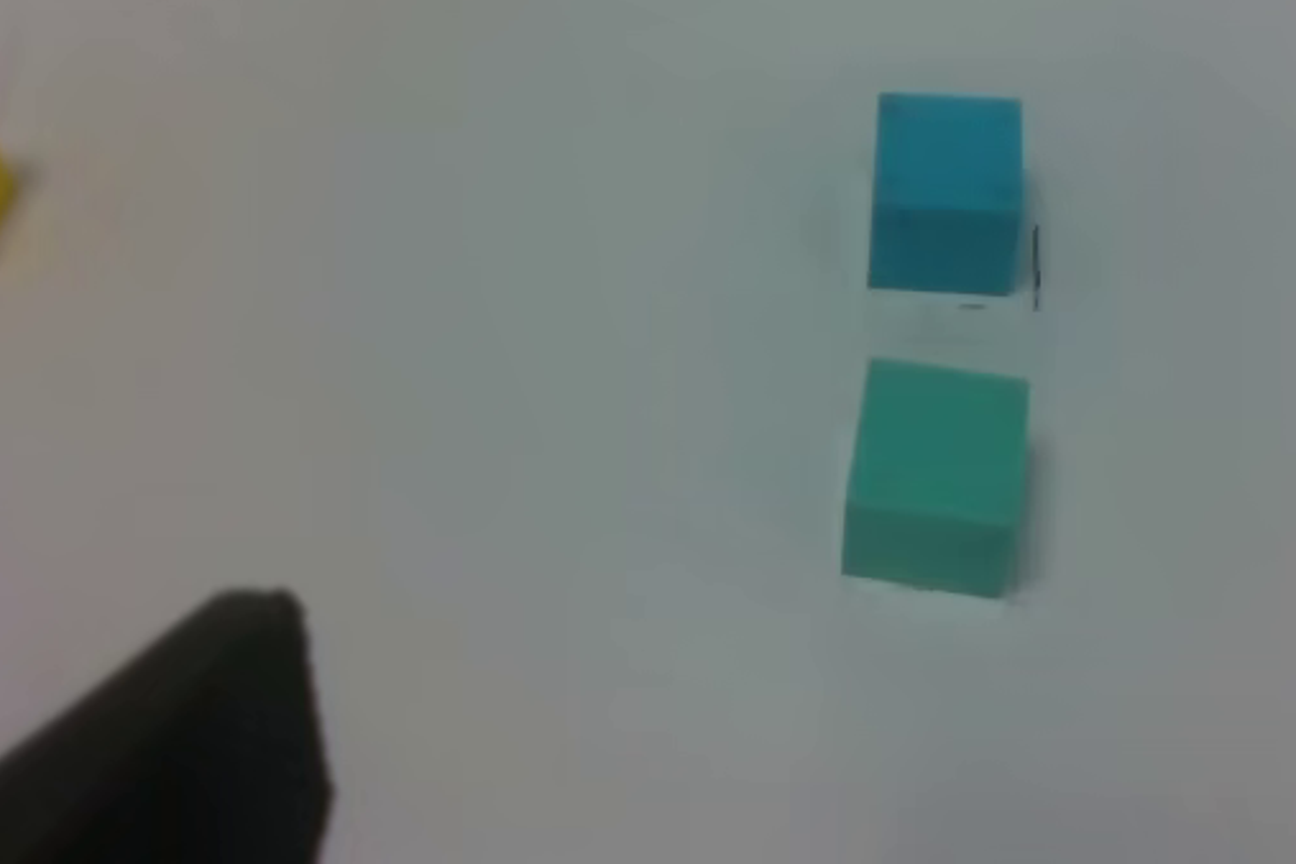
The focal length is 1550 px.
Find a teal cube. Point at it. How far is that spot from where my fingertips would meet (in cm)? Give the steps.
Where the fingertips would meet: pixel (827, 640), depth: about 12.0 cm
Teal cube: pixel (939, 476), depth: about 36.5 cm
Ahead = object depth - fingertip depth = 36.5 - 12.0 = 24.5 cm
Right of the fingertips: about 3.1 cm
Down from the fingertips: about 2.3 cm
Total distance = sqrt(ahead^2 + right^2 + down^2) = sqrt(24.5^2 + 3.1^2 + 2.3^2) = 24.8 cm
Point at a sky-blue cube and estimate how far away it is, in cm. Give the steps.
Pixel: (947, 187)
Edge pixels: (945, 290), (956, 96)
Span in the image = sqrt((956 - 945)^2 + (290 - 96)^2) = 194 px
Physical span: about 5.5 cm
Depth = focal length * physical span / span in the image = 1550 * 5.5 / 194 = 43.9 cm
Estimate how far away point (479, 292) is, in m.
0.437
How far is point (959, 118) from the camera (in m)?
0.433
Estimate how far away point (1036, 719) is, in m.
0.365
